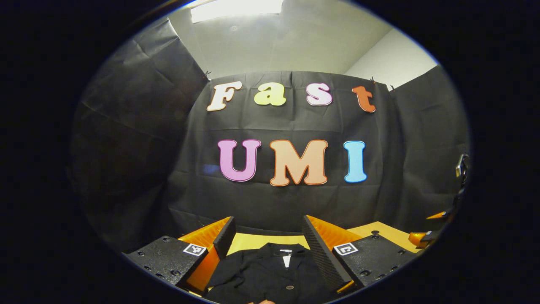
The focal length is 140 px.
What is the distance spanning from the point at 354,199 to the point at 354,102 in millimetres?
713

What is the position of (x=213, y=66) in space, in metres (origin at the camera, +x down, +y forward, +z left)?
(-1.700, 1.668, 0.979)

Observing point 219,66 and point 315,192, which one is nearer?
point 315,192

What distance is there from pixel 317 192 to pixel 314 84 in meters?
0.829

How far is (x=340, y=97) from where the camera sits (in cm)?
74.8

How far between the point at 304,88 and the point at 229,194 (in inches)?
37.36

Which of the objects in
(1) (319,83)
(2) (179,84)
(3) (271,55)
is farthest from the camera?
(3) (271,55)

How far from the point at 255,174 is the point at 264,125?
1.123 ft

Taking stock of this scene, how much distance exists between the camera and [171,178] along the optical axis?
0.755 meters

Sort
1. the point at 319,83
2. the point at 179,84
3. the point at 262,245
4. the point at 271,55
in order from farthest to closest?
the point at 271,55
the point at 319,83
the point at 179,84
the point at 262,245

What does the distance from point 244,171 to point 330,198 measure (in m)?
0.543

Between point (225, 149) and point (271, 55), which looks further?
point (271, 55)

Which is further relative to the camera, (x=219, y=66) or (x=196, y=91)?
(x=219, y=66)

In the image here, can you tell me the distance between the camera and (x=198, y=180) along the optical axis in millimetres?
830

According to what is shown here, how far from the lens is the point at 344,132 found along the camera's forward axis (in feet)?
2.335

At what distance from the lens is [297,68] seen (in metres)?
1.708

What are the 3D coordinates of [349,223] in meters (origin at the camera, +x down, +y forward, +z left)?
(0.507, 0.625, -0.504)

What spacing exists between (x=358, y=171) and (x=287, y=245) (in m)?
0.604

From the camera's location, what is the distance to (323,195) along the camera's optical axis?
2.254 feet

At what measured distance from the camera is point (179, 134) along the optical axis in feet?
2.672

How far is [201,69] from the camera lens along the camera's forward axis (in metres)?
0.766

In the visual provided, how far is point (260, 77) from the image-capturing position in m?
0.905

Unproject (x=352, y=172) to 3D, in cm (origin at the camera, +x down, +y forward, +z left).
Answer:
(12.9, 67.4, -48.8)
